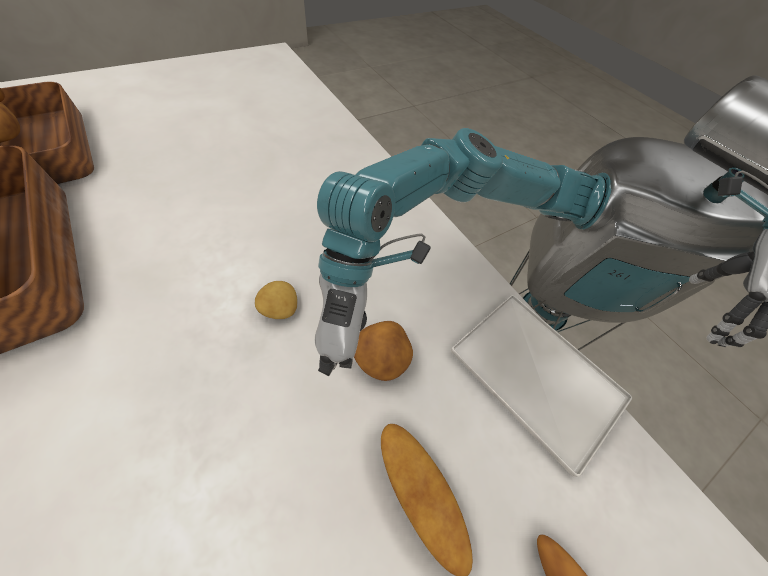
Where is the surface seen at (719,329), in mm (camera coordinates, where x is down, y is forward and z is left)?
(63, 487, -509)

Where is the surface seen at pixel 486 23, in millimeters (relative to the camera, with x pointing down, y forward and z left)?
(-3538, 4298, -1371)

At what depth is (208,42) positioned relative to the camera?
9.882ft

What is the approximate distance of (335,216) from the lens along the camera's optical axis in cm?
34.5

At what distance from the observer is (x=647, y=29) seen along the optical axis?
4.03 meters

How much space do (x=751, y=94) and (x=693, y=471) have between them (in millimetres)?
1758

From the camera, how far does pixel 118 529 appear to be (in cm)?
53.0

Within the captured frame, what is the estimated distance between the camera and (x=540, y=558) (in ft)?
1.78

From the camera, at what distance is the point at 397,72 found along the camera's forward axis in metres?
3.33

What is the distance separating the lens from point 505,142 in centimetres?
281.3

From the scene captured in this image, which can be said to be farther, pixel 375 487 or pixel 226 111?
pixel 226 111

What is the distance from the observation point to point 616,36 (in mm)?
4322

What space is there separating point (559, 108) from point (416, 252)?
147.72 inches

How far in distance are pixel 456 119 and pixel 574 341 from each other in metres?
2.21

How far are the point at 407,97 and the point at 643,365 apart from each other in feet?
9.40

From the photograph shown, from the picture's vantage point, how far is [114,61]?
2.78m

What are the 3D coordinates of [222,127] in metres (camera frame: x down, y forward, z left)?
(-0.567, 1.135, 0.571)

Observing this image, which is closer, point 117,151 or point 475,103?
point 117,151

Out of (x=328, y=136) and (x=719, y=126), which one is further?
(x=328, y=136)

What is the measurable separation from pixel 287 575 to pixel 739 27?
5.86m

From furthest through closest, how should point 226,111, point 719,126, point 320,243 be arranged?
point 226,111 > point 320,243 > point 719,126

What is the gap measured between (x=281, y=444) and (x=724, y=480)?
205.1cm

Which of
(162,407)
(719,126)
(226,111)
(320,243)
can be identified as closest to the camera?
(719,126)
